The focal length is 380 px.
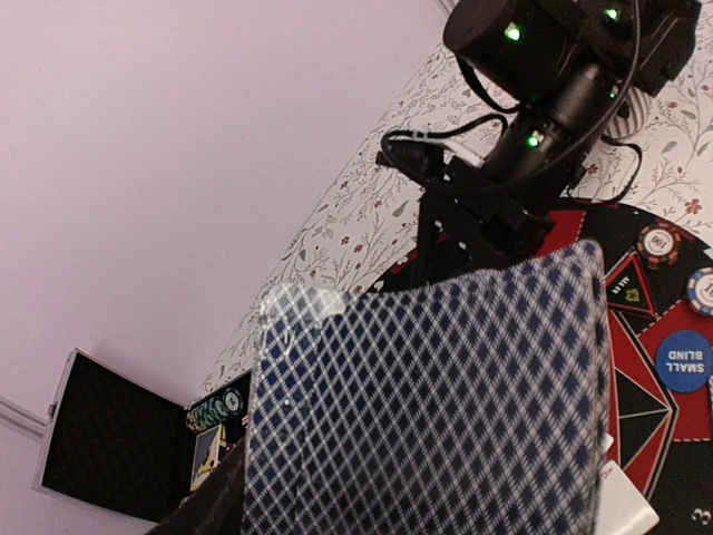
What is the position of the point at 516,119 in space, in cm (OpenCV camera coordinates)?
(10.6, -9.4, 22.1)

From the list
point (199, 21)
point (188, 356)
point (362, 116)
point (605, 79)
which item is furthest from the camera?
point (362, 116)

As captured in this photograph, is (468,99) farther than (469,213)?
Yes

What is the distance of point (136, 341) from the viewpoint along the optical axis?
540 millimetres

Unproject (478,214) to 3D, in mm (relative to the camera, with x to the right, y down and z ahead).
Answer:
(74, -29, 215)

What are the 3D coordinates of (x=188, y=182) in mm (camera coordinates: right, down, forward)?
(-258, -126, 549)

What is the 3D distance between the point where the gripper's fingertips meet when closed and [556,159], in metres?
0.197

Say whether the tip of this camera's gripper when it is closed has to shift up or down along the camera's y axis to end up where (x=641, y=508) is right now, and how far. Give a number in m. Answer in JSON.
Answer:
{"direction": "down", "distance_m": 0.113}

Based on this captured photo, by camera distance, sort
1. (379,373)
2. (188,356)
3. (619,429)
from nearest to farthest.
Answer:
(379,373) < (619,429) < (188,356)

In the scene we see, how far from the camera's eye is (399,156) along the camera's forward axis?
278 mm

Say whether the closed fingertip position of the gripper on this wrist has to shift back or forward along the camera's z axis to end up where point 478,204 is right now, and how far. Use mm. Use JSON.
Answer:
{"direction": "forward", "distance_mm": 120}

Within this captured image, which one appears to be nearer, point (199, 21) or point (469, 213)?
point (469, 213)

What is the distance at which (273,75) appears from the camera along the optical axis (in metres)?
0.590

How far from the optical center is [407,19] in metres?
0.723

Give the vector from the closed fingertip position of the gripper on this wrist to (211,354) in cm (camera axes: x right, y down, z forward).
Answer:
(-25.1, 11.0, 53.0)

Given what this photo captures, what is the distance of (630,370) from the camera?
227 mm

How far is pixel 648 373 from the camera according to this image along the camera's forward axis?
0.215 meters

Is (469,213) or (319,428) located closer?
(319,428)

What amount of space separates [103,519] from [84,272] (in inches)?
14.82

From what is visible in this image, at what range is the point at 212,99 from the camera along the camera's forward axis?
54.0 cm

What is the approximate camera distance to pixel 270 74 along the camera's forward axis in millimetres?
585

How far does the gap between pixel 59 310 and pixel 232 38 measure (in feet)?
1.684

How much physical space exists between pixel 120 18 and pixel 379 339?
63.2 centimetres

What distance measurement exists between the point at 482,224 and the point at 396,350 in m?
0.165

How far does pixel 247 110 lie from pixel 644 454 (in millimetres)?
667

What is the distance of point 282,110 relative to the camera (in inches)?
24.18

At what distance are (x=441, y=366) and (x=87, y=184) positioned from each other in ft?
1.904
